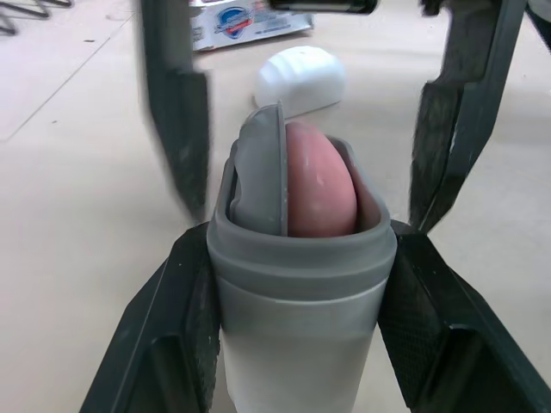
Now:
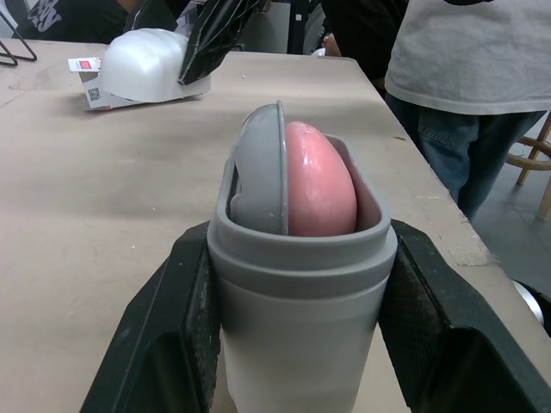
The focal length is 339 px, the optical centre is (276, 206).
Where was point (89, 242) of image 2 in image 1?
hidden
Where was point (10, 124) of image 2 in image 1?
[116, 67]
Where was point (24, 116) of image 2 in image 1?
[127, 57]
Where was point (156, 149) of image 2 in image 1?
hidden
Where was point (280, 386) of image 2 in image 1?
moved
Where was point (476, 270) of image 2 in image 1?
out of view
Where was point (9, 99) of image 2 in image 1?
[110, 33]
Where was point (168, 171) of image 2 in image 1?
hidden
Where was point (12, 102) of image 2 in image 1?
[113, 38]
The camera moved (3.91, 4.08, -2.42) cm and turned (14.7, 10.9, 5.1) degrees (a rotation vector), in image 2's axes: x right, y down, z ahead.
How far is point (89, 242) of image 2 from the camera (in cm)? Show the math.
Match in image 1: hidden, so can't triangulate
Estimated depth ~ 18.0 cm
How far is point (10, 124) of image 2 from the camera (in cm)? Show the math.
Match in image 1: (116, 67)
Lens distortion: small
Without the rotation = (116, 67) rotated by (-14.7, -10.9, -5.1) degrees = (34, 169)
Parallax in y = 169 - 124 = 45 px
Pixels from centre = 169 - 206 = -37 px
Depth = (focal length * move down - pixels from centre * move ahead) / parallax = (339 * 4.08 - (-37) * (-2.42)) / 45 = (1383.12 - 89.54) / 45 = 1293.58 / 45 = 28.7 cm
